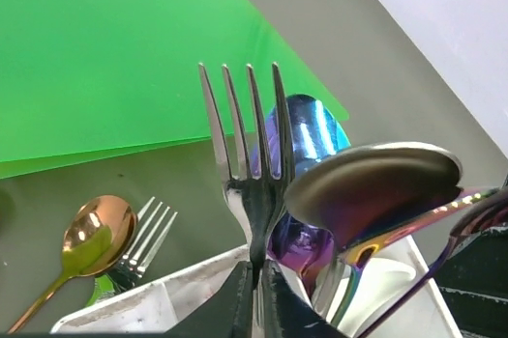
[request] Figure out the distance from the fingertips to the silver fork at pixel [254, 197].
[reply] 3.1 cm.
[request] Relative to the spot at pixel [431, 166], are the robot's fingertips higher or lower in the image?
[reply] Lower.
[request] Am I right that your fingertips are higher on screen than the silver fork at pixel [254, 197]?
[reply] No.
